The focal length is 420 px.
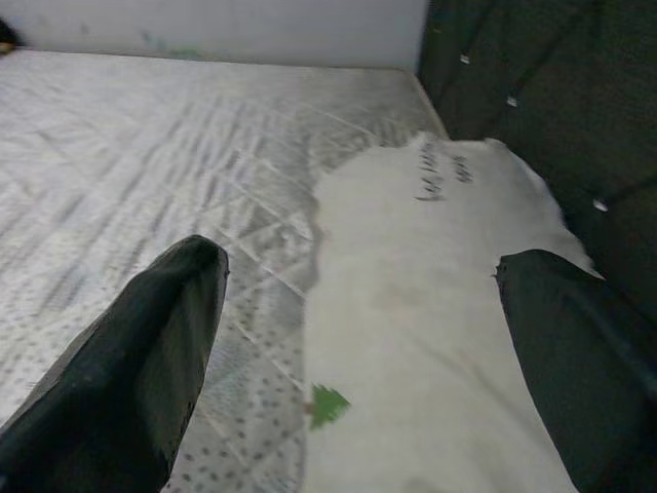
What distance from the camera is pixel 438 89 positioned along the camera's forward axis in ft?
3.564

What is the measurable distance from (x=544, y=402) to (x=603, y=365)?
0.80 inches

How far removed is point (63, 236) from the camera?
66.4 cm

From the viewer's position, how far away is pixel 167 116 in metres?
1.015

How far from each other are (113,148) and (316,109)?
1.633 ft

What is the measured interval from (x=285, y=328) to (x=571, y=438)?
0.501 m

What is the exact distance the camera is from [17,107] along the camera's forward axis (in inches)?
39.97

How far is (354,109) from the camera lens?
3.626 ft

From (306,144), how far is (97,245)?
48.5 centimetres

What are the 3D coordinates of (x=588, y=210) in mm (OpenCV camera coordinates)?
(315, -39, 505)

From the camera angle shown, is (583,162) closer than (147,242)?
Yes

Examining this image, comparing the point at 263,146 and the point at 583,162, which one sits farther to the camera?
the point at 263,146

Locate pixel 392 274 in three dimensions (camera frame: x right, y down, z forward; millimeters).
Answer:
(64, 33, 421)

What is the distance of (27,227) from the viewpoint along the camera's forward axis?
0.677m

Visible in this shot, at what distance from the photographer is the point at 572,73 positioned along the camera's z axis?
54.2 centimetres

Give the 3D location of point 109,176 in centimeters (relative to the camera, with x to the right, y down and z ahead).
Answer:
(-42.3, -12.7, 80.2)

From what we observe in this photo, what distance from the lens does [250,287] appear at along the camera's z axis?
609 mm

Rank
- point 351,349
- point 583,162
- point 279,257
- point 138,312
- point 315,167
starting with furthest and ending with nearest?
1. point 315,167
2. point 279,257
3. point 583,162
4. point 351,349
5. point 138,312

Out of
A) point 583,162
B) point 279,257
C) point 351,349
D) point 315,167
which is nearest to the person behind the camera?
point 351,349

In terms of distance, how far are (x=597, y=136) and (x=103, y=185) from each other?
79.4 centimetres

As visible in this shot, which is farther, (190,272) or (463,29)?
(463,29)

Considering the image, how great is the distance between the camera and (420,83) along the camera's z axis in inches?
49.77

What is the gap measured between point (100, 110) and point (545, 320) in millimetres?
1165
